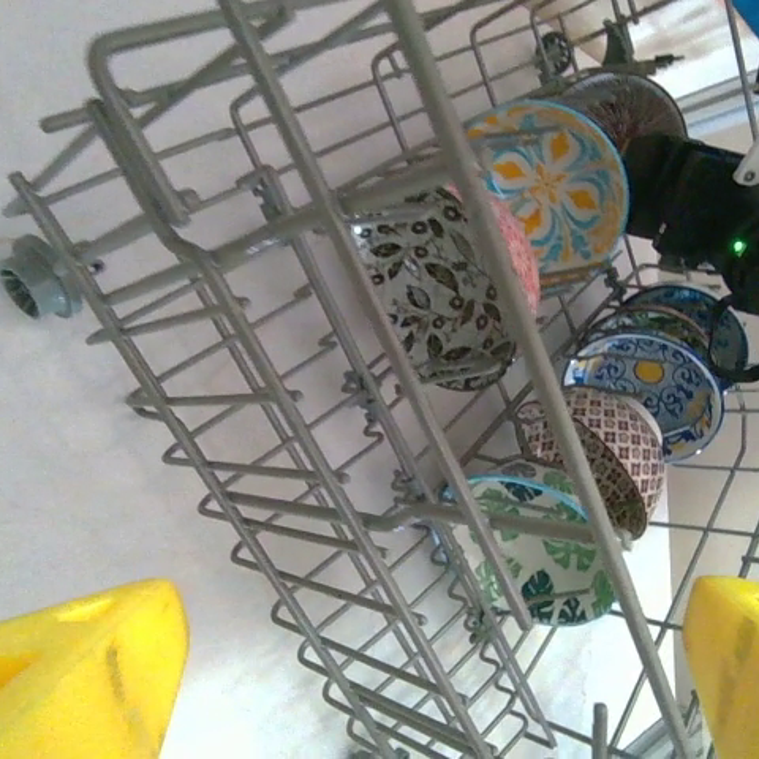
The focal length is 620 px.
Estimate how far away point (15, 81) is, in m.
0.27
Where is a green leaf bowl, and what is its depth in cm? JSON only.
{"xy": [543, 552], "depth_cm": 42.7}
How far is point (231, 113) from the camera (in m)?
0.33
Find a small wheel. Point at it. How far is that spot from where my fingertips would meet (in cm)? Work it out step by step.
Where the fingertips would meet: pixel (435, 610), depth ≈ 9.4 cm
Small wheel: pixel (33, 282), depth ≈ 23.8 cm
Forward = object depth - fingertip depth = 23.8 - 9.4 = 14.4 cm
Right of the fingertips ≈ -15.3 cm
Down from the fingertips ≈ -7.2 cm
Straight-line distance = √(forward² + right² + down²) = √(14.4² + (-15.3)² + (-7.2)²) = 22.2 cm
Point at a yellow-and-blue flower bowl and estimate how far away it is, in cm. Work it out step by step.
Position in the image: (558, 177)
Edges: (514, 103), (608, 259)
Apparent size = √((608 - 514)² + (259 - 103)²) = 182 px
Physical size ≈ 11.0 cm
Depth = focal length × physical size / apparent size = 620 × 11.0 / 182 = 37.5 cm
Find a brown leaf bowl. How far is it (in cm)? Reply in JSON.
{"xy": [430, 285], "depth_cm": 36.2}
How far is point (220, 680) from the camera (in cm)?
32.1
